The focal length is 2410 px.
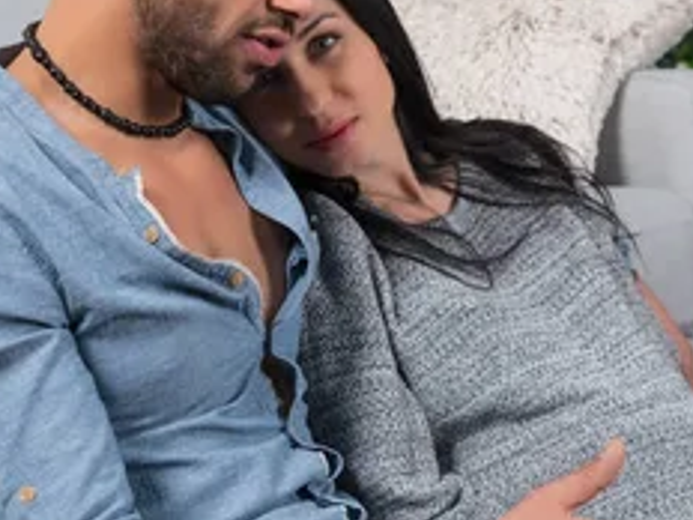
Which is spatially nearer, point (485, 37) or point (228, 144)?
point (228, 144)

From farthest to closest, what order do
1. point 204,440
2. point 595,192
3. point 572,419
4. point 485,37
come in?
point 485,37, point 595,192, point 572,419, point 204,440

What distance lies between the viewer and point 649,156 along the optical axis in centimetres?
294

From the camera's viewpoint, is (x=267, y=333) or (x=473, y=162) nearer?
(x=267, y=333)

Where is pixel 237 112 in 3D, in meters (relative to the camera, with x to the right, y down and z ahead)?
(-0.08, -0.11, 1.77)

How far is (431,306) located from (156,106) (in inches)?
13.1

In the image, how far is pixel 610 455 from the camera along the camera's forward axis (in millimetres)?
1373

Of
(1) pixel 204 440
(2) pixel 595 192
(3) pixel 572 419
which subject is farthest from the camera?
(2) pixel 595 192

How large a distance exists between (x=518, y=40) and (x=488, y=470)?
3.66 feet

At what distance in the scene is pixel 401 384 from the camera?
1723mm

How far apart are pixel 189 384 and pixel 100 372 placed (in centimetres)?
6

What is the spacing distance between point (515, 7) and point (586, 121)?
18 cm

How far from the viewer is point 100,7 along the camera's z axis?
151 centimetres

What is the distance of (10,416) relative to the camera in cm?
136

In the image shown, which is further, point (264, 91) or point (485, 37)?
point (485, 37)

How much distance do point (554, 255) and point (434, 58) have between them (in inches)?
37.2

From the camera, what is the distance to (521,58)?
2.79m

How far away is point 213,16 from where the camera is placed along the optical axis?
1.48 meters

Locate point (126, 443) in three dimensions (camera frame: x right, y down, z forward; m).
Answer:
(-0.13, 0.11, 1.49)

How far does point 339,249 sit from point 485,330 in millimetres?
128

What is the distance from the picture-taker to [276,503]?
5.02 feet

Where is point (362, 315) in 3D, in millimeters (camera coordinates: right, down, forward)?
(12, 40, 1742)

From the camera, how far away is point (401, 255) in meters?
1.81
